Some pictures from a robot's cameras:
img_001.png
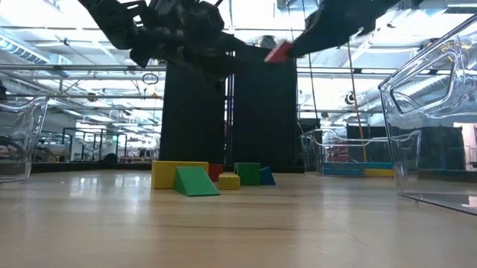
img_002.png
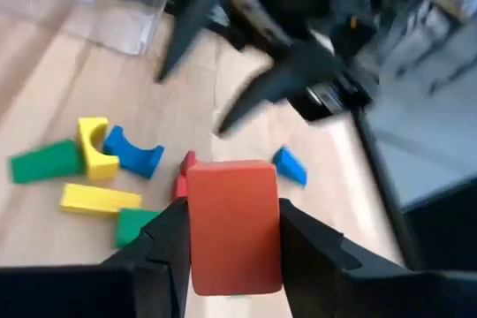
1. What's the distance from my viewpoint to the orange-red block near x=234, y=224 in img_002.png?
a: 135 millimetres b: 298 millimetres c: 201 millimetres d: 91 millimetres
d
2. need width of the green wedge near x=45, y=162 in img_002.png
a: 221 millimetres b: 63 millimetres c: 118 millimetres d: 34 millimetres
d
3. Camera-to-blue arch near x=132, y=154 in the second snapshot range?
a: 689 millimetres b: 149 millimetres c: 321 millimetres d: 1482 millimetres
c
